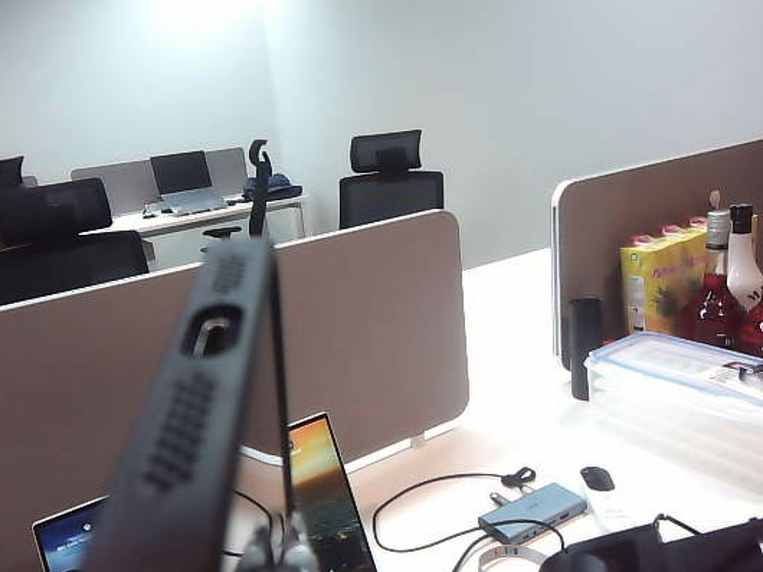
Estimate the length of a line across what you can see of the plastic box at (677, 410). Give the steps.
Actual size ≈ 16.7 cm
Opposite edges: (666, 456), (694, 343)
Size in the image = √((694 − 666)² + (456 − 343)²) = 116 px
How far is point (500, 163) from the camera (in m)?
3.12
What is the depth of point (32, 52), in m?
4.39
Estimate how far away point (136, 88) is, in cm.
467.8
